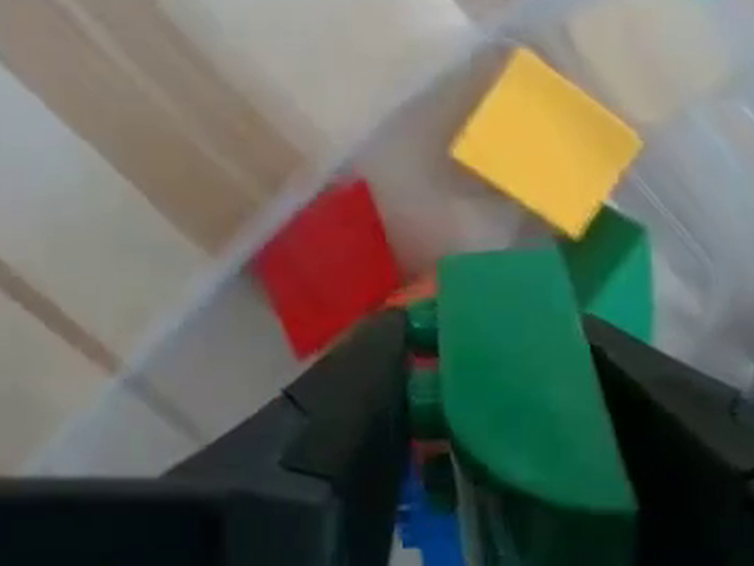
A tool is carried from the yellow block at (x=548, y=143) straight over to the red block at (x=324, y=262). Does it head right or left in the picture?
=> Left.
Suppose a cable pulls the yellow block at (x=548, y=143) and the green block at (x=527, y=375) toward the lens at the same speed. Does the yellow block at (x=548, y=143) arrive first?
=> No.
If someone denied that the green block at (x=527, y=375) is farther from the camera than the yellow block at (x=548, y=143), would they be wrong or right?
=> Right.
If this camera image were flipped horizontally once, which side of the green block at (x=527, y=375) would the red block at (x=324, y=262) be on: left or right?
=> Right.
